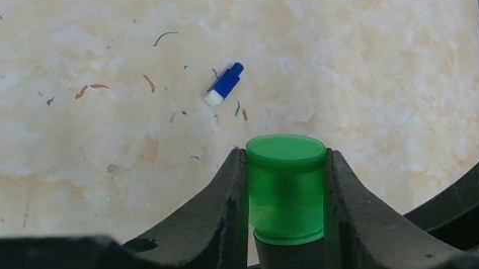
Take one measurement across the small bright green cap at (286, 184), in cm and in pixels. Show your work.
Real size ≈ 3.7 cm
Edges: (286, 135), (286, 245)
Apparent size = 245 − 135 = 110 px
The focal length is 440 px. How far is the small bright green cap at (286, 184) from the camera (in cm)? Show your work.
Depth = focal length × real size ÷ apparent size = 440 × 3.7 ÷ 110 = 14.8 cm
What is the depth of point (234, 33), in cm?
36.1
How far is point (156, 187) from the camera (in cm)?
30.3
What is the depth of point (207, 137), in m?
0.331
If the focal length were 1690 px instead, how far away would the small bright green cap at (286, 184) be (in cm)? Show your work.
Depth = focal length × real size ÷ apparent size = 1690 × 3.7 ÷ 110 = 56.8 cm
